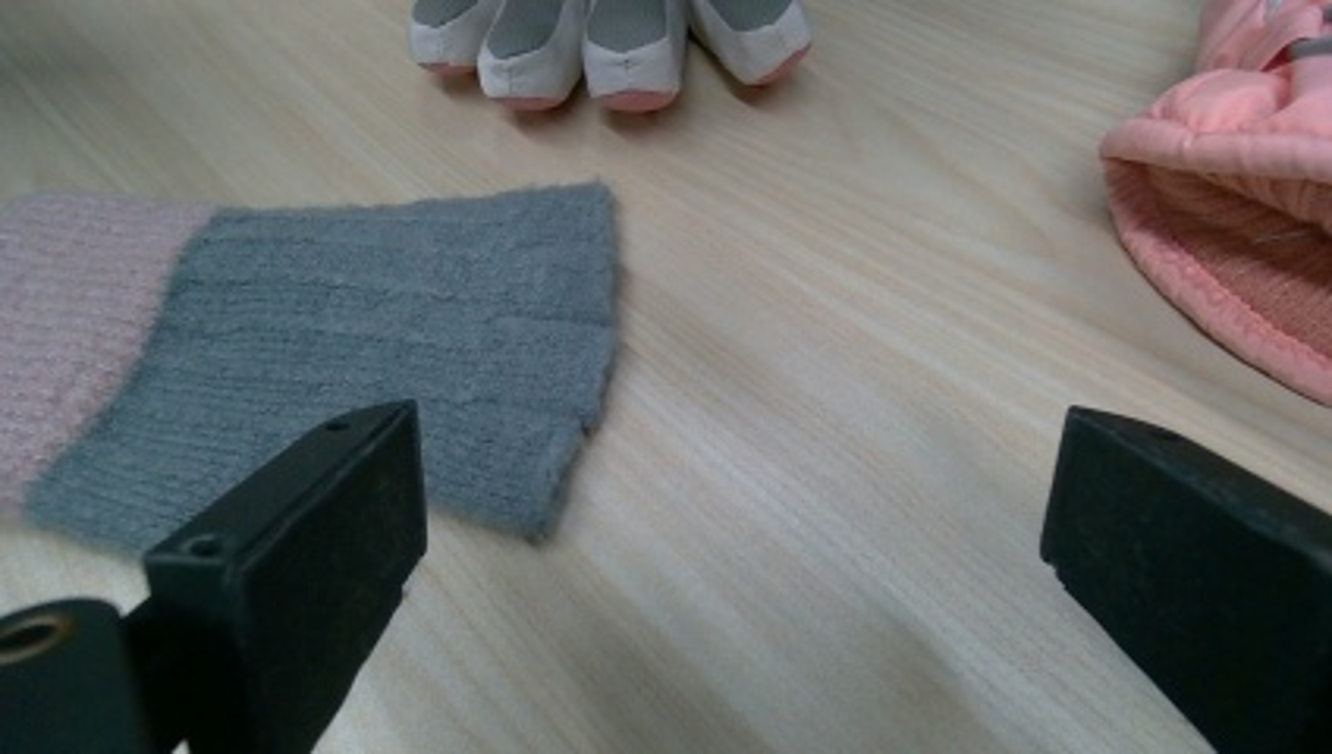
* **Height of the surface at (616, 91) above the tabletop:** 2.0 cm.
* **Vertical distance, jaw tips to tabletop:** 3.0 cm.
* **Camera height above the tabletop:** 12.8 cm.
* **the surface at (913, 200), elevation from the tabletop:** 0.0 cm.
